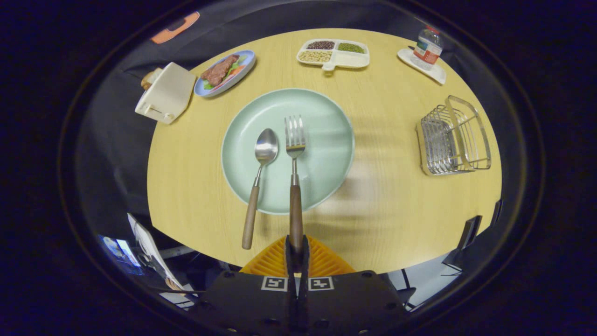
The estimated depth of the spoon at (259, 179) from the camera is 199 millimeters.
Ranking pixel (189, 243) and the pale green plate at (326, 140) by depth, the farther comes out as pixel (189, 243).
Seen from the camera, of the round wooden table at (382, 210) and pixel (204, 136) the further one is pixel (204, 136).
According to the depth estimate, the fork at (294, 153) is 192 millimeters from the camera.
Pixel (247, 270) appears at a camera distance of 73 millimeters.
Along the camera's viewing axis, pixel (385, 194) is 185 millimeters out.
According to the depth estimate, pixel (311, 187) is 202 millimeters from the camera.
